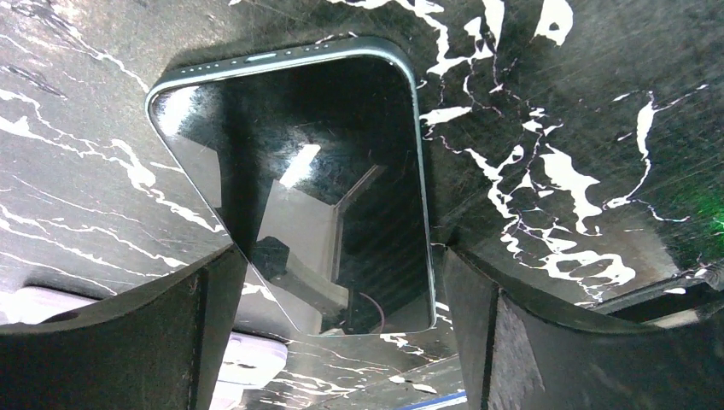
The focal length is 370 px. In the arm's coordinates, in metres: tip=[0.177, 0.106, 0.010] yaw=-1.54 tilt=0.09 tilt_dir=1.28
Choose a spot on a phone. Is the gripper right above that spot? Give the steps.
Phone: at (341, 188)
Going straight down, the gripper lands at: (343, 252)
Error right in the picture ≈ 0.002 m
Error up in the picture ≈ 0.042 m
Picture right, in the arm's axes = (cos(yaw), sin(yaw)) = (cos(-1.54), sin(-1.54)) = (0.031, -1.000)
Picture up, in the arm's axes = (-sin(yaw), cos(yaw)) = (1.000, 0.031)
Move = error right × picture right + error up × picture up = 0.002 × (0.031, -1.000) + 0.042 × (1.000, 0.031) = (0.042, -0.001) m
Goal = tip + move = (0.177, 0.106) + (0.042, -0.001) = (0.219, 0.105) m
Length of the move = √(0.042² + (-0.001)²) = 0.042 m
Lined up (within 0.02 m)? 0.042 ≥ 0.02, so no
